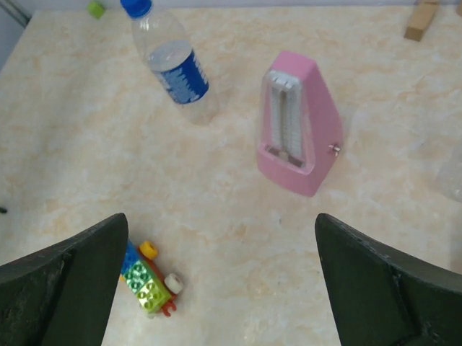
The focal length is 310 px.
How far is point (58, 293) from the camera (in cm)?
8.6
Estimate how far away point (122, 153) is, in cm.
55.4
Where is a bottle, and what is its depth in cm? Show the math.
Location: (162, 43)
Opposite edges: (149, 68), (192, 48)
Size in pixels = √((192 - 149)² + (68 - 48)²) = 47 px
Physical size ≈ 6.2 cm
Depth = focal length · physical size / size in pixels = 310 · 6.2 / 47 = 40.9 cm
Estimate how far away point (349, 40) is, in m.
0.517
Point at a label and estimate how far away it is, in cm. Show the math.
Location: (183, 81)
Opposite edges: (167, 90), (202, 71)
Size in pixels = √((202 - 167)² + (90 - 71)²) = 40 px
Physical size ≈ 5.7 cm
Depth = focal length · physical size / size in pixels = 310 · 5.7 / 40 = 44.2 cm
